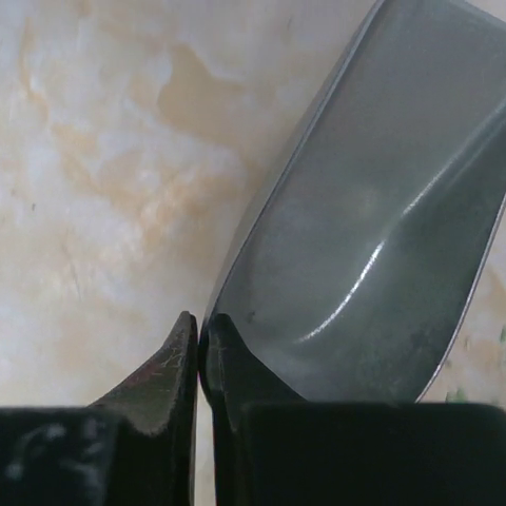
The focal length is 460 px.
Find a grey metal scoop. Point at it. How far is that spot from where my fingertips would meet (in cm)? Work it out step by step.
Where the fingertips would meet: at (209, 319), depth ≈ 14.9 cm
Grey metal scoop: at (356, 257), depth ≈ 17.7 cm
Ahead = object depth − fingertip depth = 17.7 − 14.9 = 2.8 cm
Right of the fingertips ≈ 5.6 cm
Down from the fingertips ≈ -2.0 cm
Straight-line distance = √(ahead² + right² + down²) = √(2.8² + 5.6² + (-2.0)²) = 6.6 cm
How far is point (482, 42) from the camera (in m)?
0.163
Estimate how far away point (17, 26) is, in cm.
17.0
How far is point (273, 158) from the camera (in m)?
0.178
